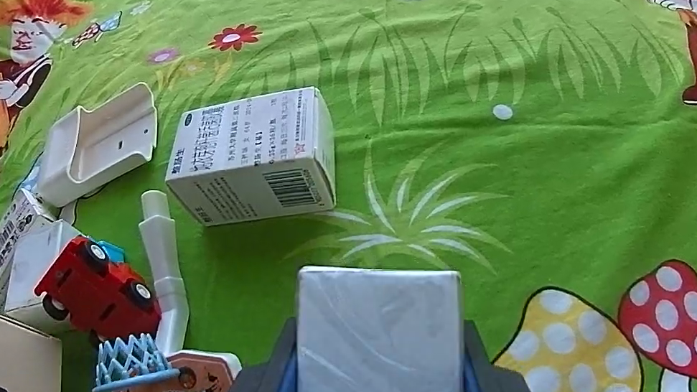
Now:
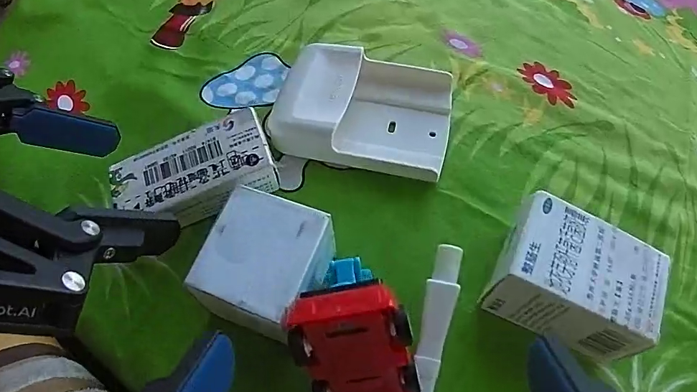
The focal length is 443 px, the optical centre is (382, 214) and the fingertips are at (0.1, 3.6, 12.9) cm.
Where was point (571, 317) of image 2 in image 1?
[237, 185]
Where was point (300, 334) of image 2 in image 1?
[49, 298]
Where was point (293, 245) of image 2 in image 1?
[46, 251]
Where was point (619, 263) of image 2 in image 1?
[257, 119]
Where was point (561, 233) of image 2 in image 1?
[200, 130]
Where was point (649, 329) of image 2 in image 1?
[299, 150]
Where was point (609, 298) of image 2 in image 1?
[250, 149]
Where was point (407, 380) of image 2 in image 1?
[135, 299]
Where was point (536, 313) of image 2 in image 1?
[225, 201]
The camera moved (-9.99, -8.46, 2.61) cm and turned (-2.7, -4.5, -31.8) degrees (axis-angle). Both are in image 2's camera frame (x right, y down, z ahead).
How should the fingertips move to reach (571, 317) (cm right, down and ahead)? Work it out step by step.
Match in image 1: (237, 185)
Lens distortion: too large to triangulate
Depth by eye ≈ 15.3 cm
Right of the camera ≈ 7.1 cm
Down from the camera ≈ 3.9 cm
Offset = (right, down, depth) - fingertips = (7.1, 3.9, 15.3) - (0.1, 3.6, 12.9) = (7.0, 0.3, 2.4) cm
Would closing now pinch that exact spot? no
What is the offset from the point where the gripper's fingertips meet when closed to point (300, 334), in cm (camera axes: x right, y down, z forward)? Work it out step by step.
Match in image 1: (49, 298)
Lens distortion: too large to triangulate
Depth by eye ≈ 12.7 cm
Right of the camera ≈ -2.4 cm
Down from the camera ≈ 3.6 cm
Offset = (right, down, depth) - fingertips = (-2.4, 3.6, 12.7) - (0.1, 3.6, 12.9) = (-2.5, 0.0, -0.2) cm
Would closing now pinch that exact spot? maybe
